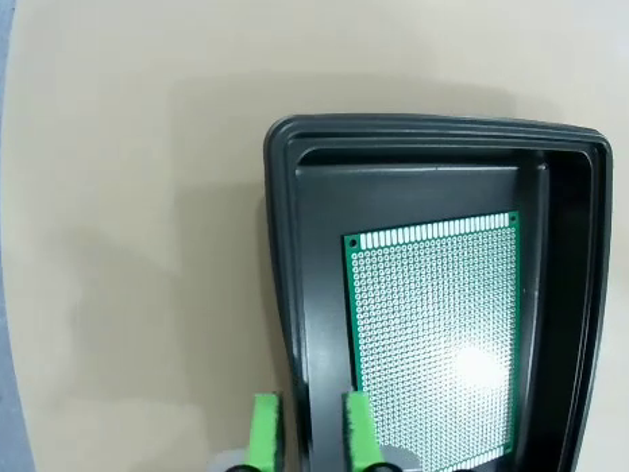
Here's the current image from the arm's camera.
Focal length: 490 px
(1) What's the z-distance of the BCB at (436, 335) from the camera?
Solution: Approximately 18.6 centimeters
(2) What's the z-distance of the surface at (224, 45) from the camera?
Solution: Approximately 15.5 centimeters
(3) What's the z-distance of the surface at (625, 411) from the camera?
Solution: Approximately 24.9 centimeters
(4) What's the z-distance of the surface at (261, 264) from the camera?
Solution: Approximately 16.8 centimeters
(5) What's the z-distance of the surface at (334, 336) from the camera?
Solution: Approximately 17.2 centimeters
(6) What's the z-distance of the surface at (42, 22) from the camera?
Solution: Approximately 13.5 centimeters
